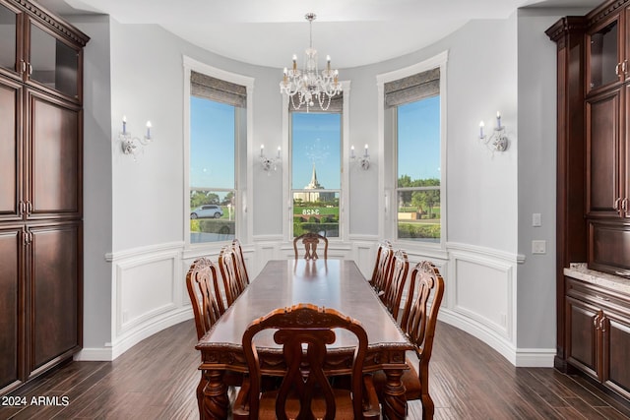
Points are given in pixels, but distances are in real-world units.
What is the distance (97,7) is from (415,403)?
13.0ft

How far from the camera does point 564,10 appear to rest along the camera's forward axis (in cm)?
339

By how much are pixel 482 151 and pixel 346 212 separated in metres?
2.16

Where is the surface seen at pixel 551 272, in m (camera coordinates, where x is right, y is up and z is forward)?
(2.03, -0.54, 3.38)

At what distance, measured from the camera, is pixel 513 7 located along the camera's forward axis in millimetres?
3305

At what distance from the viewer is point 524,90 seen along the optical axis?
3398 millimetres

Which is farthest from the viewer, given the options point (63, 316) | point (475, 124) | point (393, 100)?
point (393, 100)

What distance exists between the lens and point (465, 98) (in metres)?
4.43

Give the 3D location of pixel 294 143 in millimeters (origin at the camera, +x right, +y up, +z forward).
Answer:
(-298, 990, 5840)

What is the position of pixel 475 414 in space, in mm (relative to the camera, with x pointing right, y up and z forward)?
(1051, -1337, 2580)

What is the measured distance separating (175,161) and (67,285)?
1.86 m

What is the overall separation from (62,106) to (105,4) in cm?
91

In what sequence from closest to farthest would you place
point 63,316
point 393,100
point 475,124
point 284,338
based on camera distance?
point 284,338, point 63,316, point 475,124, point 393,100

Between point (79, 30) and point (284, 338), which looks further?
point (79, 30)

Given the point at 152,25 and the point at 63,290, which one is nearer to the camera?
the point at 63,290

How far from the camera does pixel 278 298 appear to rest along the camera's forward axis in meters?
2.59

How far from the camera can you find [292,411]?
1.65 meters

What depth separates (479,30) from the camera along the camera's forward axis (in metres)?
4.13

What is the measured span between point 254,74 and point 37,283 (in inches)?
150

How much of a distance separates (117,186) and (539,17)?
4.01 metres

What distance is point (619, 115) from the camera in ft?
9.45

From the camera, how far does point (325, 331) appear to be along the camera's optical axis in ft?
4.47

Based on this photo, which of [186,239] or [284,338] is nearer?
[284,338]
